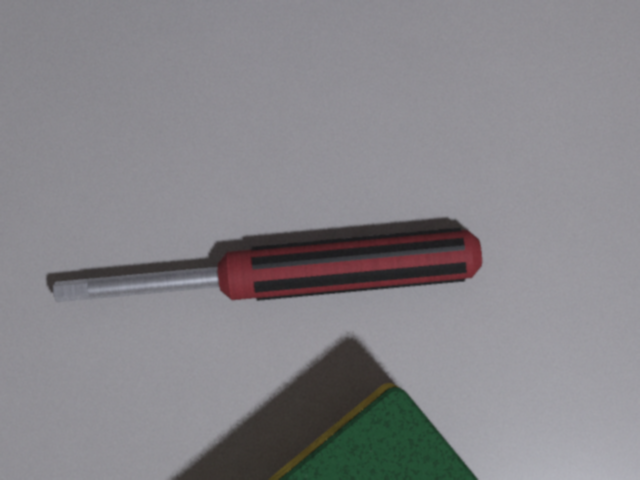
The screwdriver at 308,268 and the point at 15,304: distance?
8.7 cm
Please tell me the depth of the point at 15,304 as seen from the camera.
36.4 cm
Please report the distance between the lens and the point at 20,310.
36.4 cm
In three-dimensional space, how far apart are the point at 20,310 and the point at 155,225?
4.6 cm
Along the viewing direction, how far away is the screwdriver at 308,268?
35.0 cm
